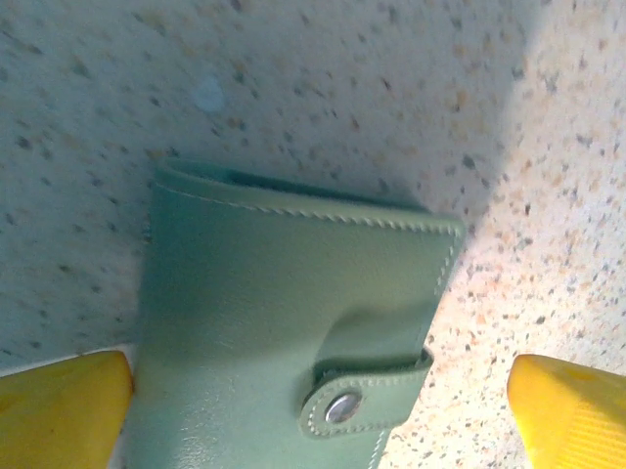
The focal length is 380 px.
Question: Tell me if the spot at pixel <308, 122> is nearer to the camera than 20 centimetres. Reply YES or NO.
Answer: YES

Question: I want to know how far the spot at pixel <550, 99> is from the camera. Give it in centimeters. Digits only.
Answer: 10.8

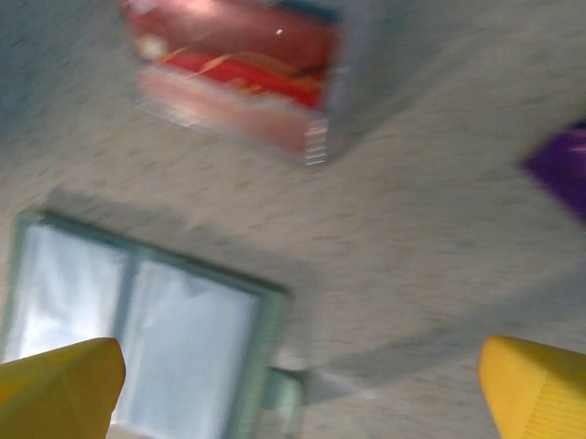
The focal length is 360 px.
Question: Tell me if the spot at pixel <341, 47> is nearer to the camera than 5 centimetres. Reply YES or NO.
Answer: NO

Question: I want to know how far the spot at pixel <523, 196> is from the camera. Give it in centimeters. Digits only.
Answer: 15.6

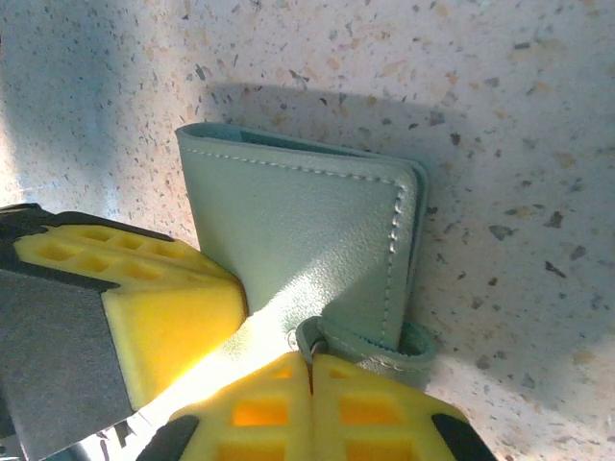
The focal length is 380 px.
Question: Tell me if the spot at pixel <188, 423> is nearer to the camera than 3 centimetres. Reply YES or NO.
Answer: NO

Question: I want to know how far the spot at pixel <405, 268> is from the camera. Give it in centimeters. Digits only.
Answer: 7.9

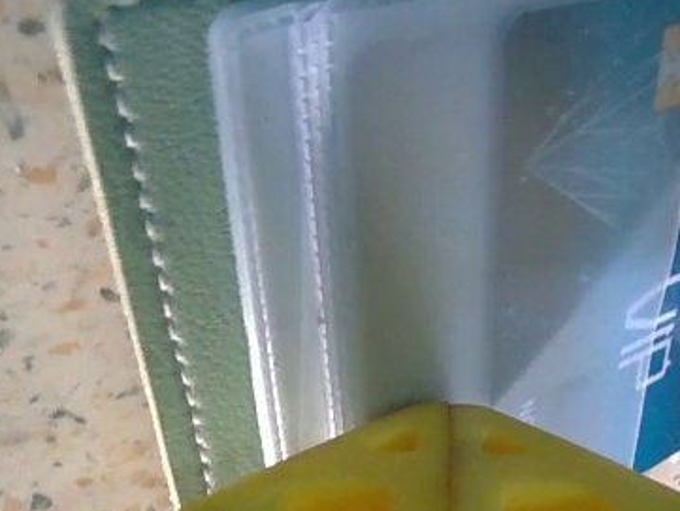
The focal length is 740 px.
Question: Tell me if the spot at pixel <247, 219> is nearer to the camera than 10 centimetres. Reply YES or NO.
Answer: YES

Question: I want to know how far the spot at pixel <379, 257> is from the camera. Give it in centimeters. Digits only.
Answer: 8.4

